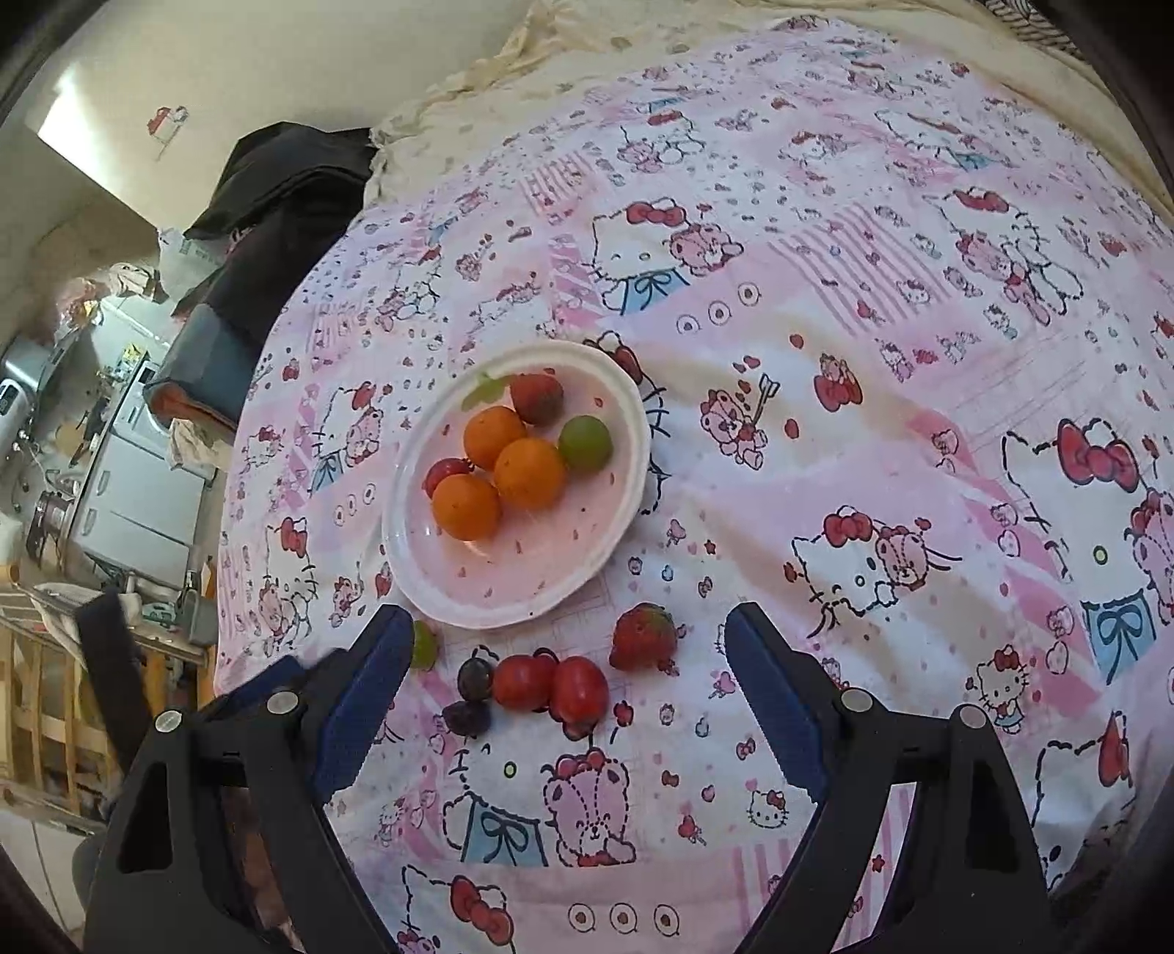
open gripper how much for the strawberry at x=642, y=641 in cm? Tell me briefly. About 3 centimetres.
How far from the strawberry at x=642, y=641 is the cream ruffled cloth at x=507, y=100 in cm? Answer in a sentence. My estimate is 110 centimetres.
Depth comparison between the cream ruffled cloth at x=507, y=100 and the pink cartoon-print sheet at x=886, y=306: which is farther? Tell me briefly. The cream ruffled cloth, I'd say.
